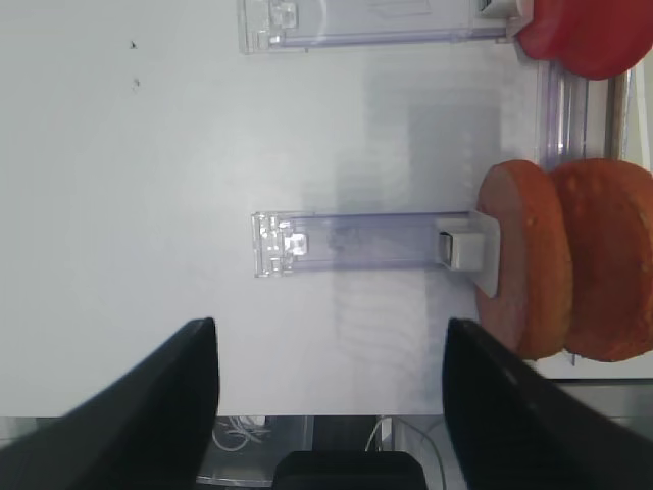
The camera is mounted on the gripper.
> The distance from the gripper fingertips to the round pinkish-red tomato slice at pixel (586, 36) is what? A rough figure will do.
192 millimetres
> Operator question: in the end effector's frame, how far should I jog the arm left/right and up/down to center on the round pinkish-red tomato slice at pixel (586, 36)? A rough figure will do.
right: 117 millimetres, up: 65 millimetres
